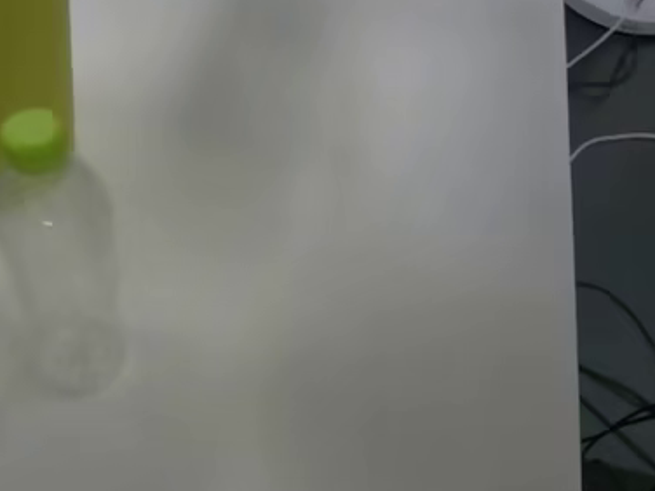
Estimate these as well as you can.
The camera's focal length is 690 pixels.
A tally swapped the sizes of the two items. Which item, the bottle at column 54, row 228 or the lime-green cap at column 37, row 140, did it record as the large one? -> the lime-green cap
With a close-up lens at one fixed working distance, which of the lime-green cap at column 37, row 140 or the bottle at column 54, row 228 would take more scanning to image completely? -> the bottle
